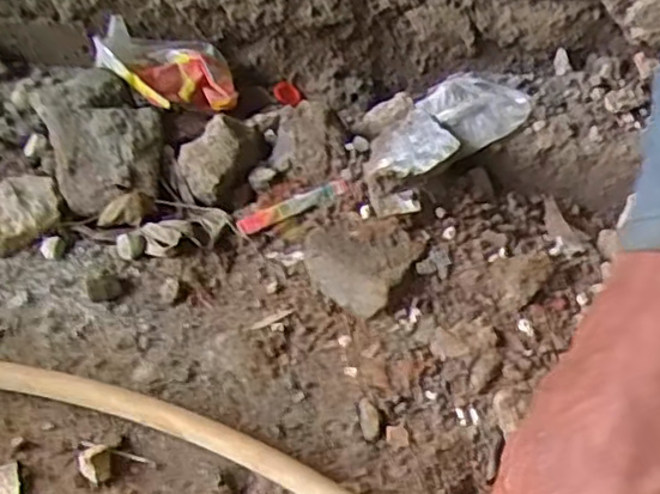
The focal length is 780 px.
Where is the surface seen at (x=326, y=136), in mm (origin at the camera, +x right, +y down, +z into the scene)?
(-3, -97, 692)

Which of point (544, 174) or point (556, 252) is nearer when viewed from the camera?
point (556, 252)

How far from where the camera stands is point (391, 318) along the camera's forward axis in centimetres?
59.0

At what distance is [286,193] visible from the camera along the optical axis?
677 mm

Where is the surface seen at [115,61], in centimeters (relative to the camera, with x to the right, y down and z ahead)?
(-20.4, -17.7, 74.9)

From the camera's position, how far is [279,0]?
0.74 m

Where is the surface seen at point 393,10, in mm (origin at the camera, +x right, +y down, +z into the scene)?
(60, -224, 740)

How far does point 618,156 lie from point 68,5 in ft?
1.82

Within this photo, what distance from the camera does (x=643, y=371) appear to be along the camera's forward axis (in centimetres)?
27.4

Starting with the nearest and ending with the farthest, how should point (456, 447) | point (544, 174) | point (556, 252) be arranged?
point (456, 447), point (556, 252), point (544, 174)

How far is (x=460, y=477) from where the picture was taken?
0.53m

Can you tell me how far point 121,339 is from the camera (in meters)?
0.60

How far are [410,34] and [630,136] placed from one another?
22.9cm

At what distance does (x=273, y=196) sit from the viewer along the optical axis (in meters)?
0.68

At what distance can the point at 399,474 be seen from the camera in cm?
52.1

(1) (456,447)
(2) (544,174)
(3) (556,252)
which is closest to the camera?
(1) (456,447)

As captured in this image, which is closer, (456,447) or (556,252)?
(456,447)

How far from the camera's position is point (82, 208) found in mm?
671

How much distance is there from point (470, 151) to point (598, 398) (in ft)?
1.45

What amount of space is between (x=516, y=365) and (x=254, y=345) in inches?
7.60

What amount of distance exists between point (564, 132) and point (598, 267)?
0.460 feet

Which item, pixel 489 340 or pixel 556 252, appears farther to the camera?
pixel 556 252

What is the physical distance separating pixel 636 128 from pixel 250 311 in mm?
378
